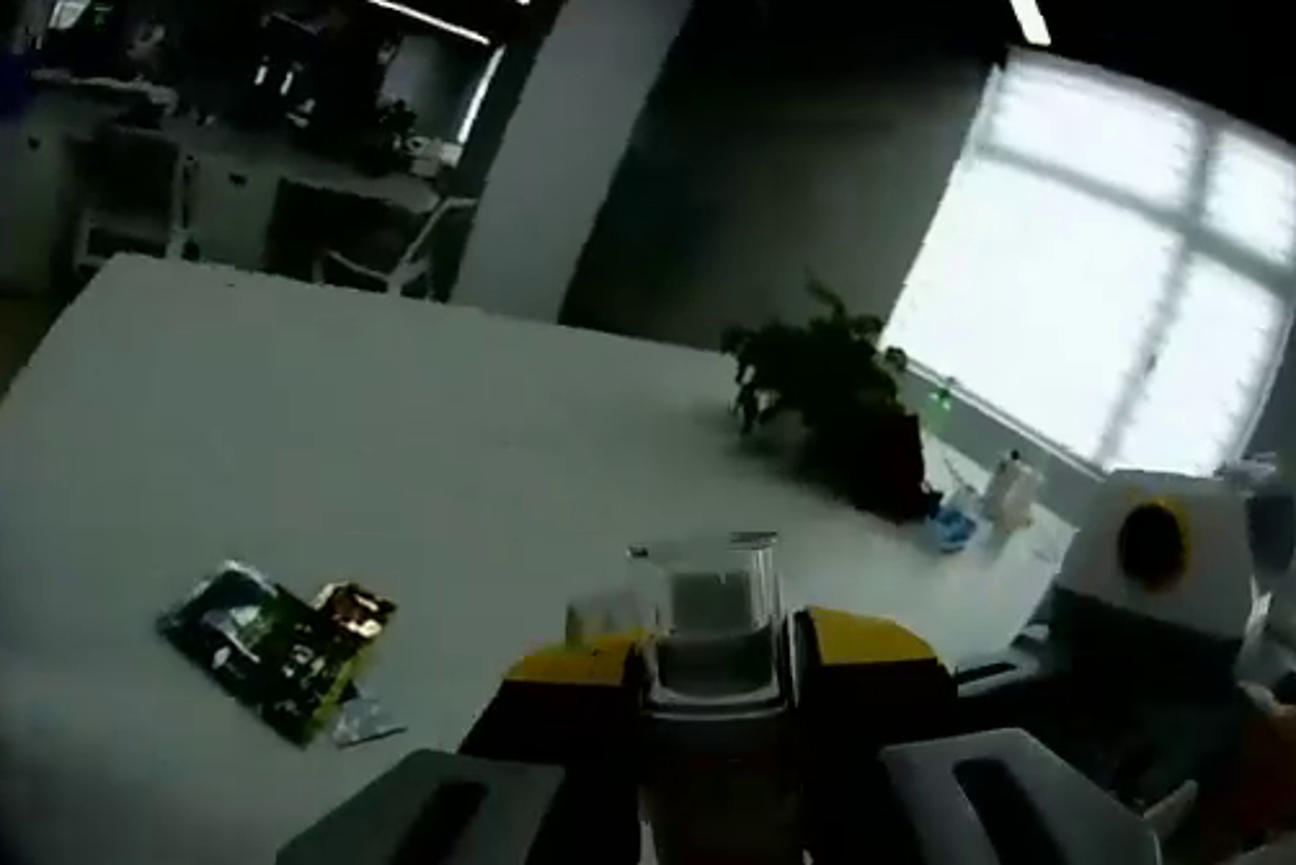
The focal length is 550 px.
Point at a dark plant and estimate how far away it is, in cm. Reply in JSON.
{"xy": [824, 367], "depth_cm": 101.6}
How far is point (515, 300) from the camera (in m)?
3.033
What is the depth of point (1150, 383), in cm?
170.1
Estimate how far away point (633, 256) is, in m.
3.764
